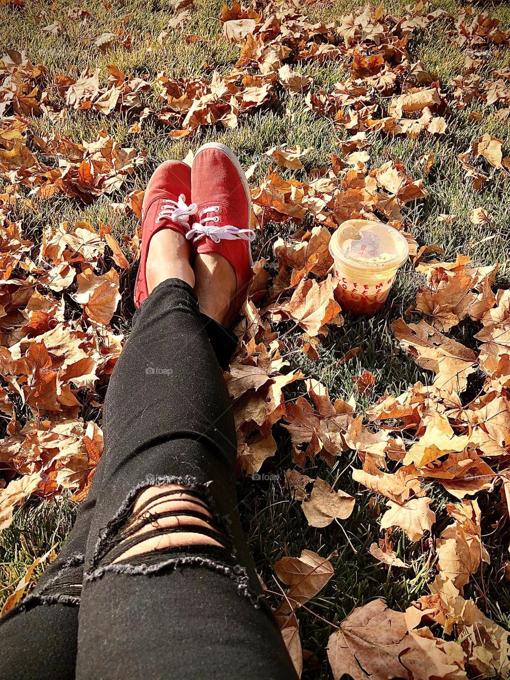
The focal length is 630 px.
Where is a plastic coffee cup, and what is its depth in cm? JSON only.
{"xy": [366, 263], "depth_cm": 70.8}
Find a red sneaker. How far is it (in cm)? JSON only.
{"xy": [222, 212], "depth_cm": 84.8}
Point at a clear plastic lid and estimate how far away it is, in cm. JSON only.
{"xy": [368, 245], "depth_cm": 74.3}
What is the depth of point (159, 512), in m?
0.509
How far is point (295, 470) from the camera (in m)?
0.648
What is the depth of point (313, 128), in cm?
102.2
